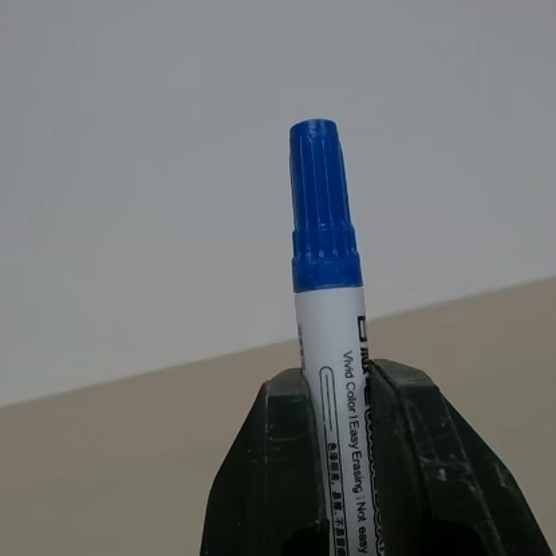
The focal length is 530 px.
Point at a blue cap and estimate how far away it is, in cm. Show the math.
Pixel: (327, 261)
Endpoints: (312, 119), (328, 287)
Span in the image = √((328 − 312)² + (287 − 119)²) = 169 px
Physical span ≈ 3.1 cm
Distance = focal length × physical span / span in the image = 530 × 3.1 / 169 = 9.7 cm
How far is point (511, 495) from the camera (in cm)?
6.4
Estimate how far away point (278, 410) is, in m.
0.077
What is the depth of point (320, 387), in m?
0.092
